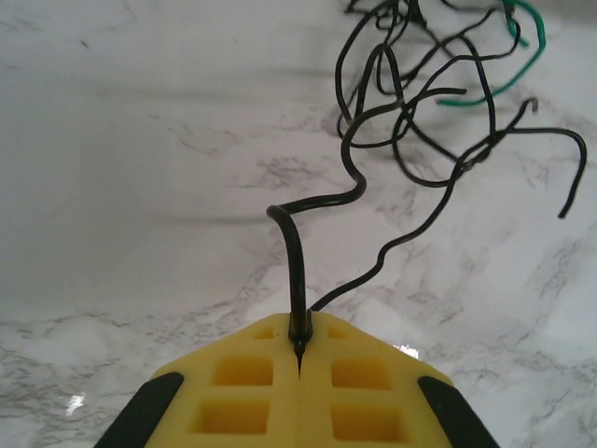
Q1. Could you figure out which of the point at (476, 283) and the point at (106, 332) is farther away?
A1. The point at (476, 283)

Q2. Please determine how far apart the point at (344, 216) and the point at (510, 193) are.
A2. 10.2 centimeters

Q3. Give me the range from the camera to the point at (57, 164).
A3. 14.1 centimeters

